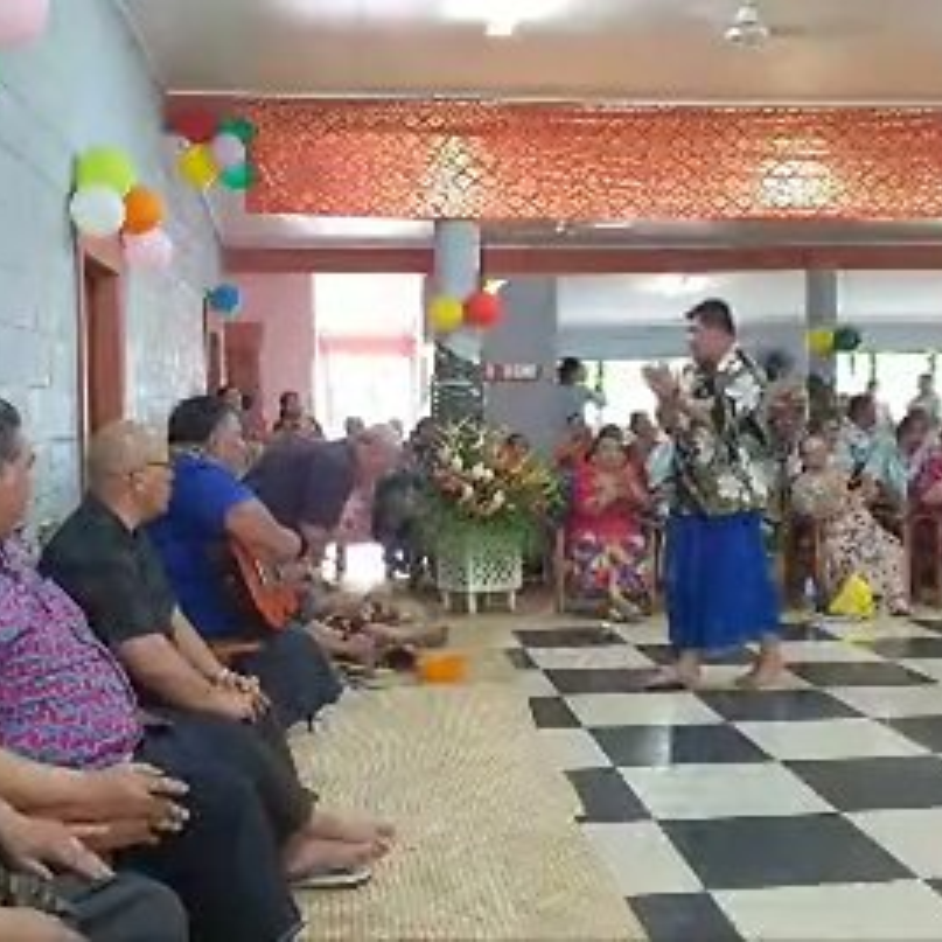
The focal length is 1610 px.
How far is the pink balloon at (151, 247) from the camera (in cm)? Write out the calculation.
Edge pixels: (123, 249), (174, 249)
Real size ~ 17.8 cm
Size in pixels = 174 - 123 = 51 px
Distance = focal length * real size / size in pixels = 1610 * 17.8 / 51 = 561.9 cm
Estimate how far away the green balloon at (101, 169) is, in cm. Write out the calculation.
Edge pixels: (72, 169), (135, 169)
Real size ~ 19.0 cm
Size in pixels = 135 - 72 = 63 px
Distance = focal length * real size / size in pixels = 1610 * 19.0 / 63 = 485.6 cm
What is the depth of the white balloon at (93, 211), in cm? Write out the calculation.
Edge pixels: (68, 210), (126, 210)
Real size ~ 16.6 cm
Size in pixels = 126 - 68 = 58 px
Distance = focal length * real size / size in pixels = 1610 * 16.6 / 58 = 460.8 cm
